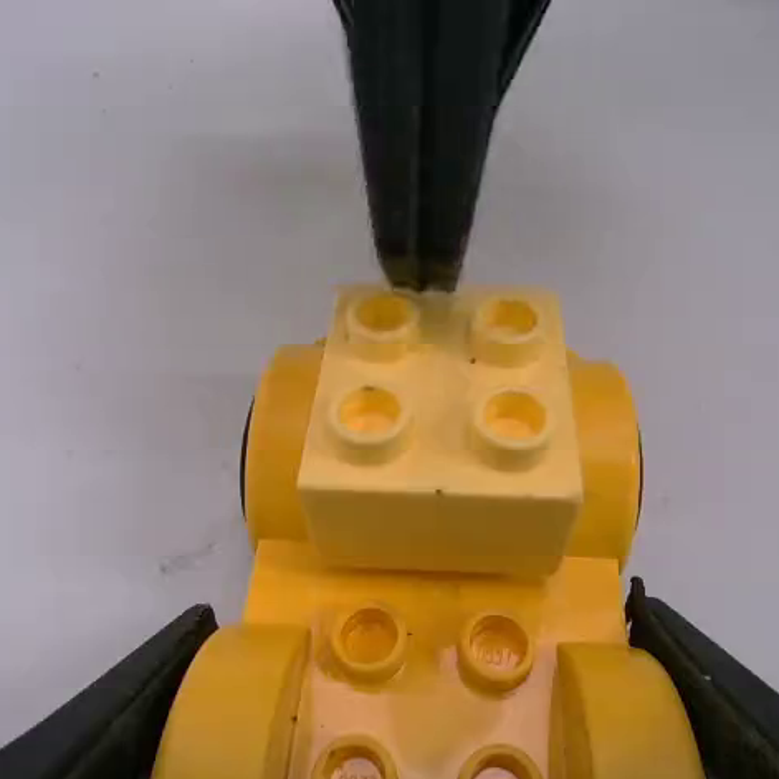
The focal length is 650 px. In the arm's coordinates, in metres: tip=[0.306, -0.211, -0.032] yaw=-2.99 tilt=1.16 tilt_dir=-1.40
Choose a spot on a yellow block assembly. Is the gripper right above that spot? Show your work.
Yellow block assembly: pixel (439, 535)
Where the gripper would land: (424, 637)
Gap right in the image ≈ 0.002 m
Gap up in the image ≈ 0.003 m
Image right, in the arm's axes = (cos(yaw), sin(yaw)) = (cos(-2.99), sin(-2.99)) = (-0.989, -0.151)
Image up, in the arm's axes = (-sin(yaw), cos(yaw)) = (0.151, -0.989)
Move = gap right * image right + gap up * image up = 0.002 * (-0.989, -0.151) + 0.003 * (0.151, -0.989) = (-0.002, -0.003) m
Target = tip + move = (0.306, -0.211) + (-0.002, -0.003) = (0.304, -0.214) m
Length of the move = sqrt((-0.002)^2 + (-0.003)^2) = 0.004 m
Lined up (within 0.02 m)? 0.004 < 0.02, so yes
